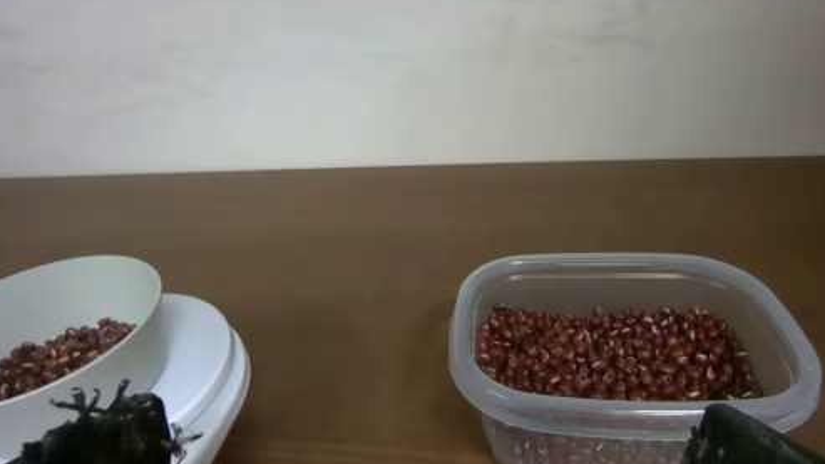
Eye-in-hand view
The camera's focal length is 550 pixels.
Does the end effector need a leftward or rightward shift to align with the bowl at x=76, y=290? Reply in plain English.
The bowl at x=76, y=290 is positioned to the gripper's left.
how far is the hand from the white scale at x=201, y=382 at the finger tips
Roughly is fine. Reply in plain English.
The gap between the jaw tips and the white scale at x=201, y=382 is about 24 cm.
